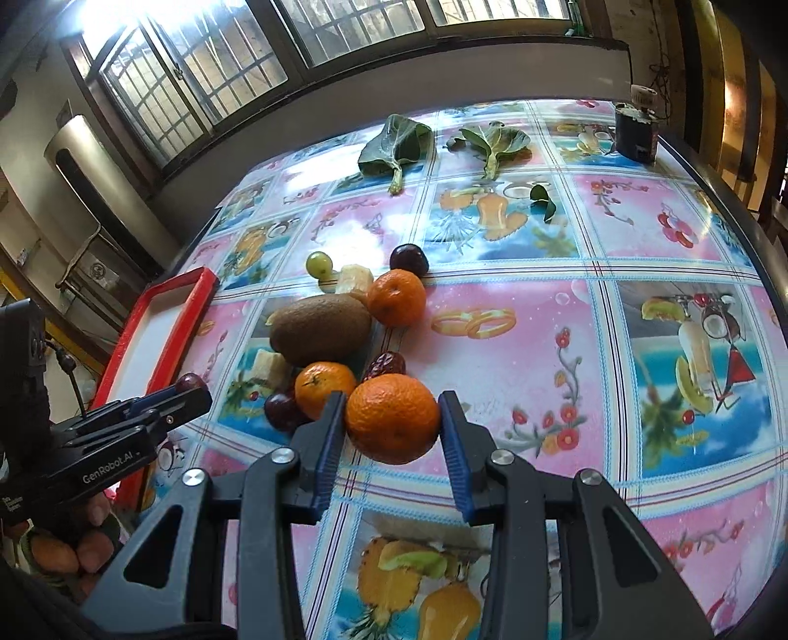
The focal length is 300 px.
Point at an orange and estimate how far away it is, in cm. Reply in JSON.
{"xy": [392, 414], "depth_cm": 10.1}
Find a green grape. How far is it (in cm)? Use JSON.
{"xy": [318, 263], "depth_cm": 24.4}
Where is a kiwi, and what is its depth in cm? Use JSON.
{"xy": [318, 327], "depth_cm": 17.5}
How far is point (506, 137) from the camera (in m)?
0.298
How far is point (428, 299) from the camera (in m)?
0.206
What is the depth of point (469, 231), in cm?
23.2
